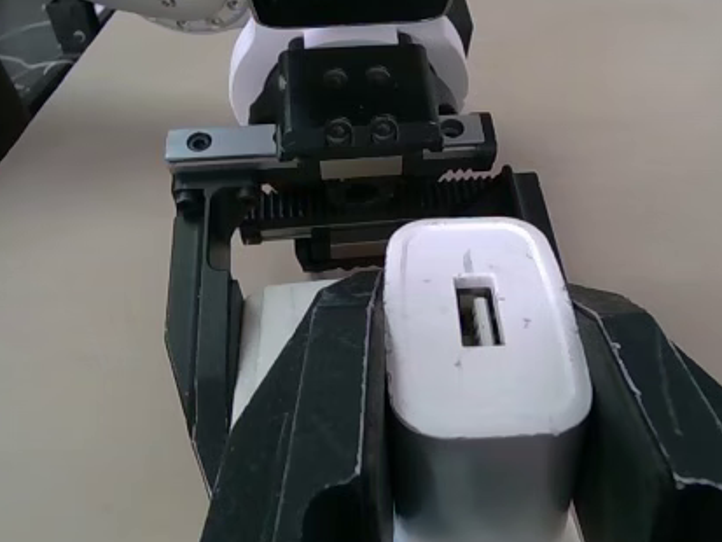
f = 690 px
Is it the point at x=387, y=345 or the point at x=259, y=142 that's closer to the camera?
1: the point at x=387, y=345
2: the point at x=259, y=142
1
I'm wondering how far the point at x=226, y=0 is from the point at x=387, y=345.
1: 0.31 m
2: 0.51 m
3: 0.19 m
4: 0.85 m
3
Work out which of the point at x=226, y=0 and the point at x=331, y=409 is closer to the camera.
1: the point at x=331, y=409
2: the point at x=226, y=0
1
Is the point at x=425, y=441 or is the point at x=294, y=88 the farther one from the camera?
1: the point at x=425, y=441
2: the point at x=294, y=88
2
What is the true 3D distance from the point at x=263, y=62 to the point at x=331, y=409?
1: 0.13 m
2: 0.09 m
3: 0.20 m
1
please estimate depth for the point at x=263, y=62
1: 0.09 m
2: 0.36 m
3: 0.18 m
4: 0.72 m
3
